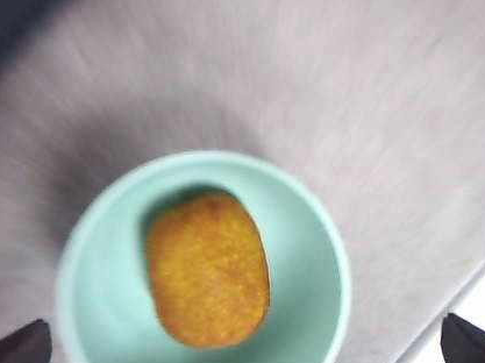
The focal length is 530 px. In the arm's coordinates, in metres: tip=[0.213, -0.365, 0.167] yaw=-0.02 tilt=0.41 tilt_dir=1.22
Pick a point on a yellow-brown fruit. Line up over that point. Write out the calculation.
Yellow-brown fruit: at (208, 270)
Where the gripper would land: (216, 279)
Error right in the picture ≈ -0.003 m
Error up in the picture ≈ 0.004 m
Picture right, in the arm's axes = (cos(yaw), sin(yaw)) = (cos(-0.02), sin(-0.02)) = (1.000, -0.020)
Picture up, in the arm's axes = (-sin(yaw), cos(yaw)) = (0.020, 1.000)
Move = error right × picture right + error up × picture up = -0.003 × (1.000, -0.020) + 0.004 × (0.020, 1.000) = (-0.003, 0.004) m
Goal = tip + move = (0.213, -0.365) + (-0.003, 0.004) = (0.210, -0.361) m
Distance to move = √((-0.003)² + 0.004²) = 0.005 m
Lined up to begin with (within 0.02 m)? 0.005 < 0.02, so yes
